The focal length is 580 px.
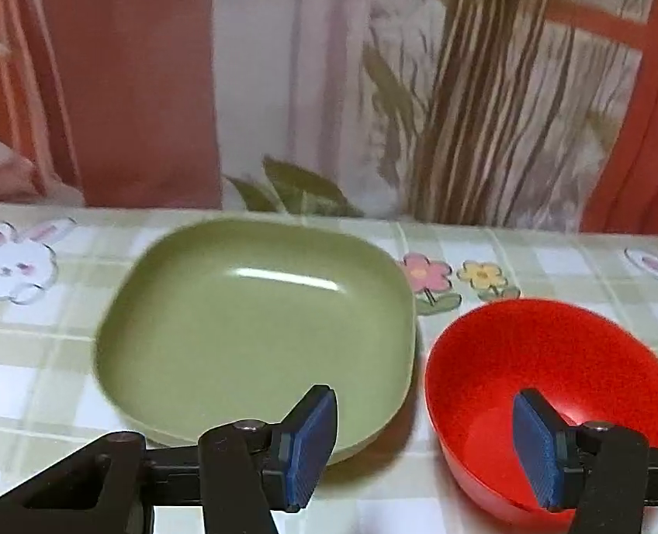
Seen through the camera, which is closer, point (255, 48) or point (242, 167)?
point (255, 48)

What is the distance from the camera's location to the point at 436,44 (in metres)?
0.345

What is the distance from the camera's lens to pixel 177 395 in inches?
10.63

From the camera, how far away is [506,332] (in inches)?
10.38

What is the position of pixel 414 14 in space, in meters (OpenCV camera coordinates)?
(0.049, -0.156, 0.331)

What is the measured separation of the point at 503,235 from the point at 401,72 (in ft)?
0.452

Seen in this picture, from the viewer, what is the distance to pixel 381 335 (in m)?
0.291

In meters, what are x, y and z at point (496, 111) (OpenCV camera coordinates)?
(0.116, -0.110, 0.386)

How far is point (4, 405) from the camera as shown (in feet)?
0.846

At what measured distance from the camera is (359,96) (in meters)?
0.377

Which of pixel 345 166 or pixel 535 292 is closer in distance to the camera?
pixel 535 292

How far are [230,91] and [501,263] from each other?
0.215 meters

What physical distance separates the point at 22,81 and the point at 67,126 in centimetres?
5.0

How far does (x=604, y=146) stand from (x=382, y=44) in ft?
0.603

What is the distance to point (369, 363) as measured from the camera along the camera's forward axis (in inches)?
11.10

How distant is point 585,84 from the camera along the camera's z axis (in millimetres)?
355

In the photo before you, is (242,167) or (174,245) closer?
(174,245)

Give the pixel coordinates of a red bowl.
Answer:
(557,397)
